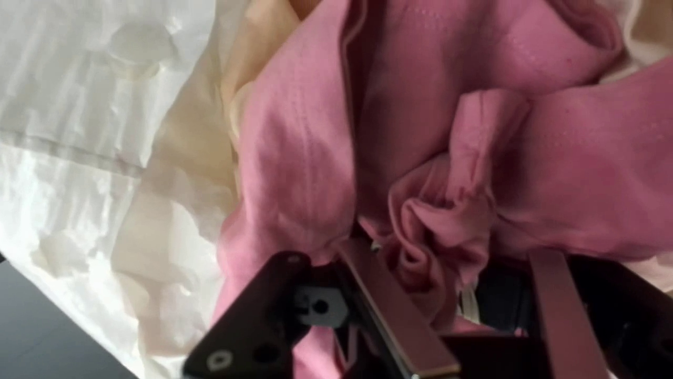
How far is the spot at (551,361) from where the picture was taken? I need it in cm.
8.2
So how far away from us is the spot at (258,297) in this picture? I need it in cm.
10.6
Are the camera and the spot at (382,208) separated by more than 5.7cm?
Yep.
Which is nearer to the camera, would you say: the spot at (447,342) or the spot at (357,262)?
spot at (447,342)
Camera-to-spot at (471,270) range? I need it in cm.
12.1
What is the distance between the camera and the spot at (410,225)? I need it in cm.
12.0
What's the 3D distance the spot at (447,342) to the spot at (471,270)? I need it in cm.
3.9
